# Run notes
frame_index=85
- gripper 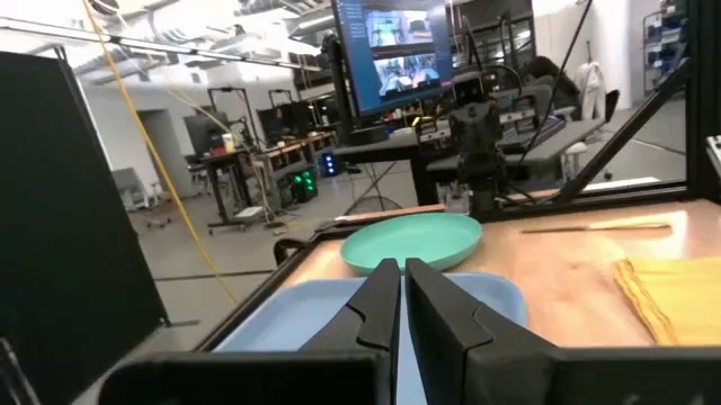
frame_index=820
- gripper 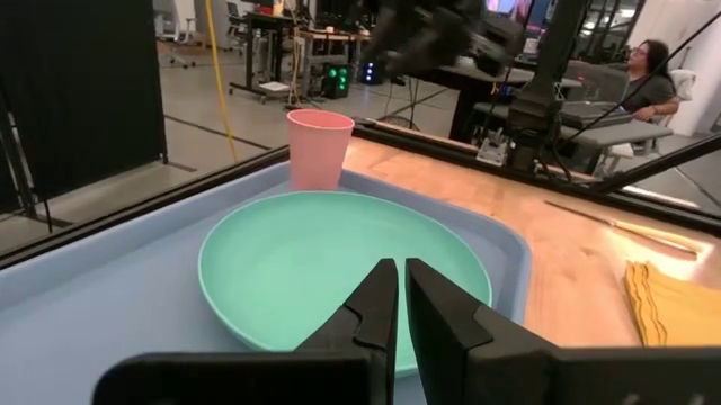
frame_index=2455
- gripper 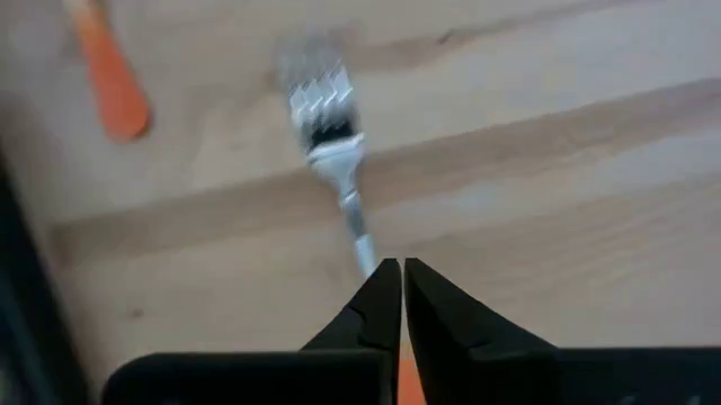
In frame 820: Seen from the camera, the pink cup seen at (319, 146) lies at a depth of 0.5 meters.
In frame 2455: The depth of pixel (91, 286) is 0.2 meters.
